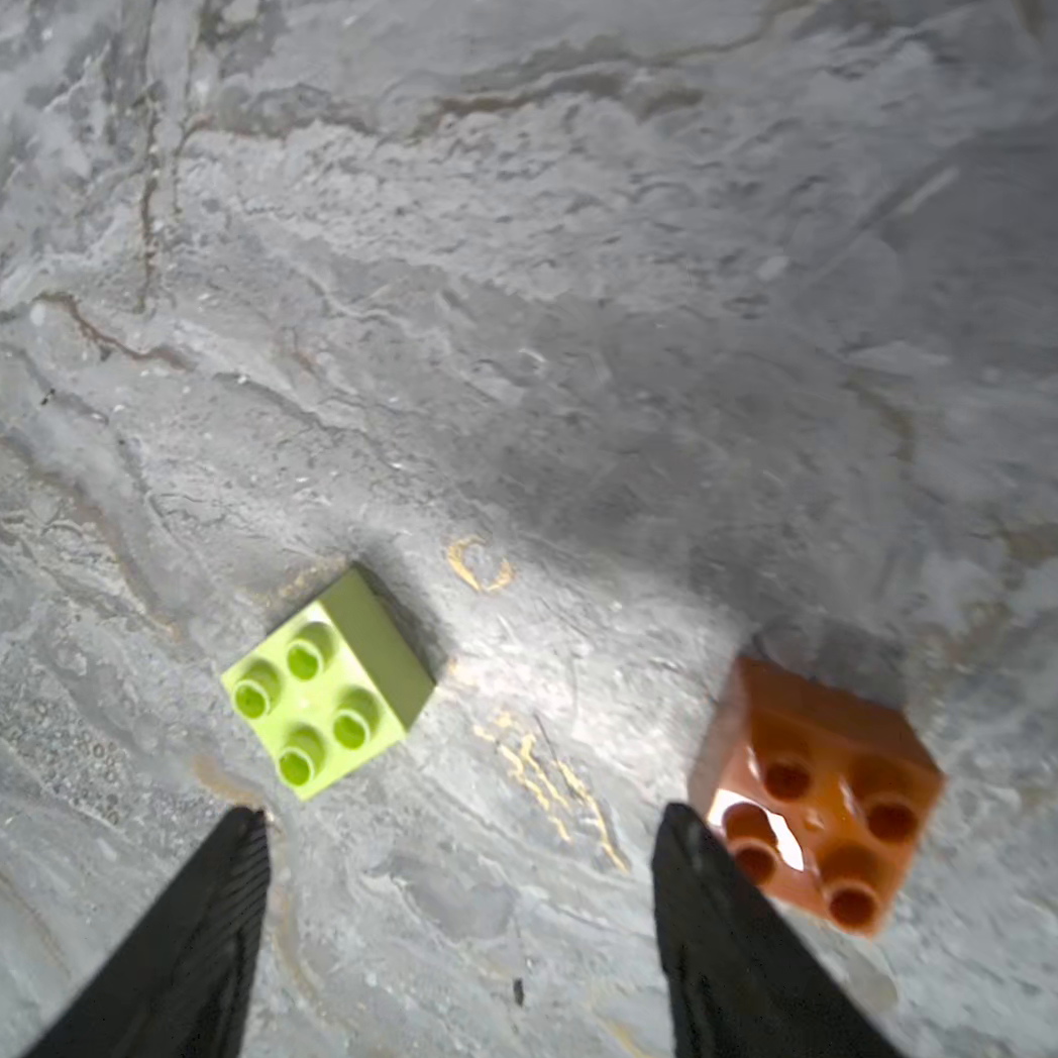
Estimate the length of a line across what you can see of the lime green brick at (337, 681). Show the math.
True span ≈ 3.5 cm
Opposite edges: (258, 736), (401, 637)
Apparent span = √((401 − 258)² + (736 − 637)²) = 174 px
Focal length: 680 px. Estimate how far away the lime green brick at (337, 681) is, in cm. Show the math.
Distance from the camera = focal length × true span ÷ apparent span = 680 × 3.5 ÷ 174 = 13.7 cm
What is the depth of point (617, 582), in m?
0.14
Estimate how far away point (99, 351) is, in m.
0.16
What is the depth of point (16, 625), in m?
0.18
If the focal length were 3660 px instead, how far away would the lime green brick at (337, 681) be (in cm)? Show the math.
Distance from the camera = focal length × true span ÷ apparent span = 3660 × 3.5 ÷ 174 = 73.6 cm
